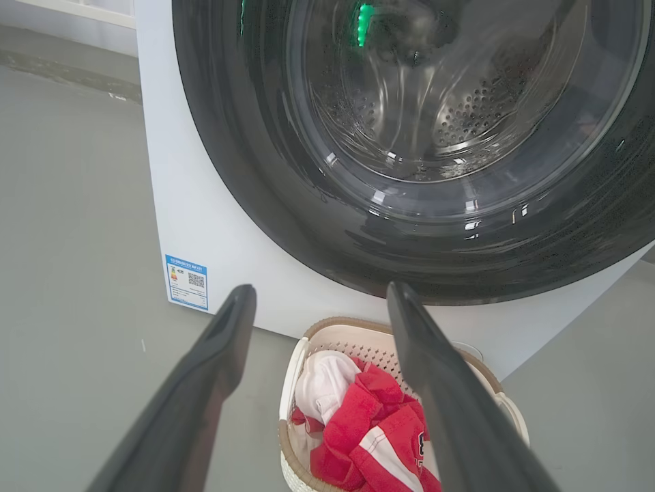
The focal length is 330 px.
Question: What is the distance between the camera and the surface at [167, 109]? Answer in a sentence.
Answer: The depth is 38.4 centimetres.

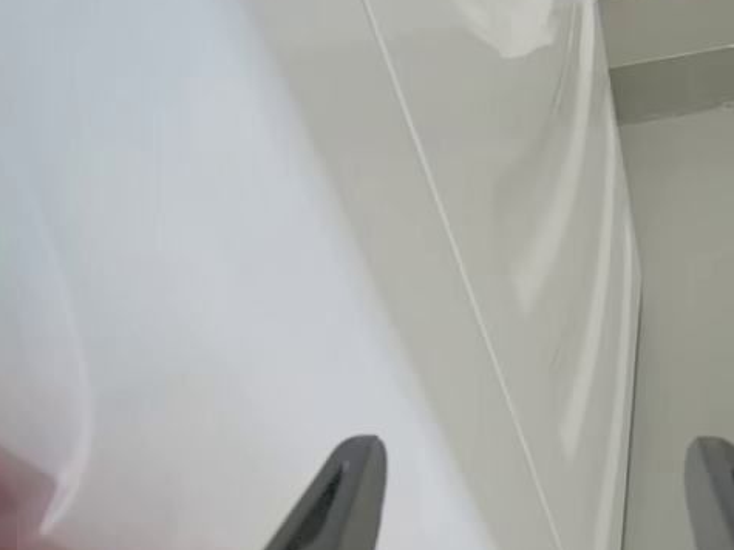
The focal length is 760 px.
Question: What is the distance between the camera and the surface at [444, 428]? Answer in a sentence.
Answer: The depth is 22.7 centimetres.

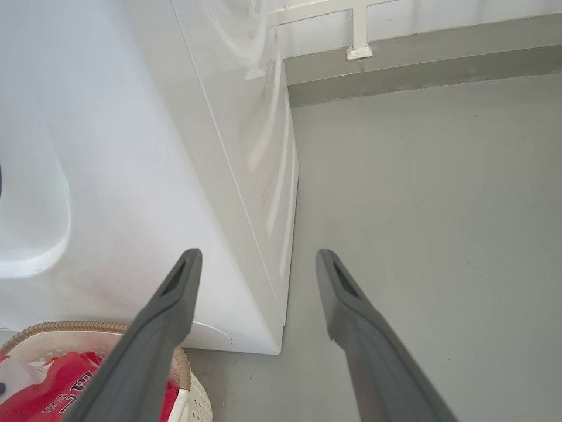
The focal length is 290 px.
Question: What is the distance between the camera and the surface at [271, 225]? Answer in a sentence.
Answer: The depth is 38.7 centimetres.

